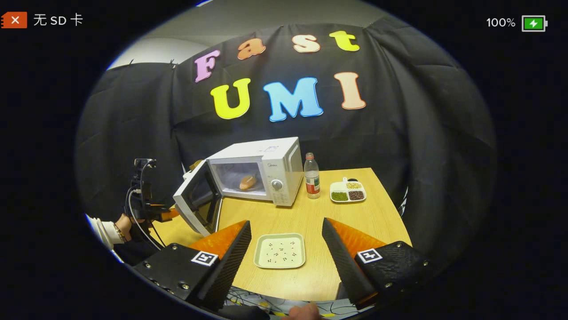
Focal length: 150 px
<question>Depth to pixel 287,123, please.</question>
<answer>about 82.8 cm</answer>
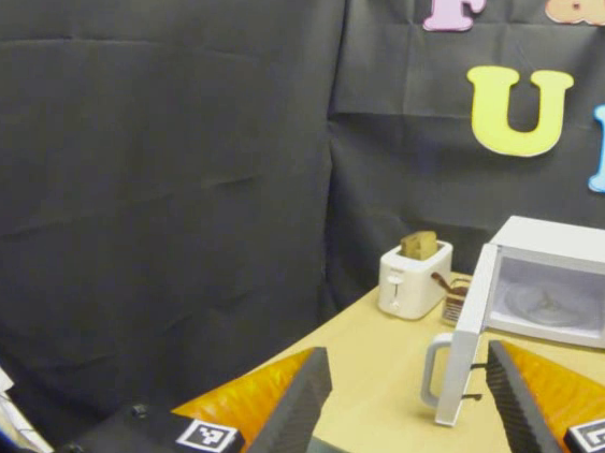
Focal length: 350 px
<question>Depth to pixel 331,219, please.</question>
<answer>about 131.3 cm</answer>
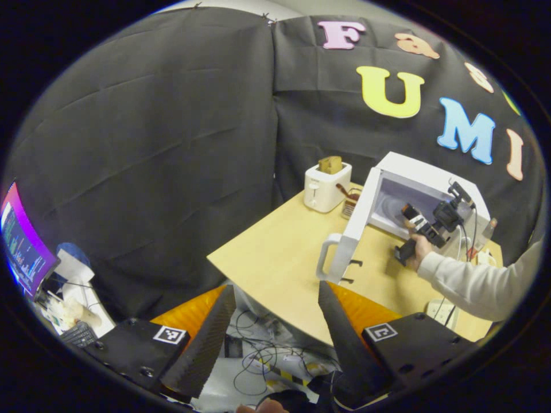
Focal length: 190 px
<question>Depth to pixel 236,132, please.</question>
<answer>about 83.6 cm</answer>
